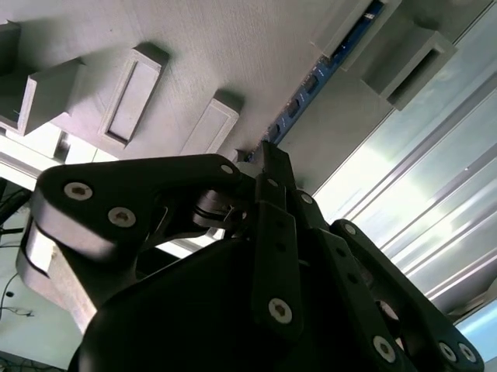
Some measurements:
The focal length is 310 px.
physical length of the grey holder block at (147, 61):
6.0 cm
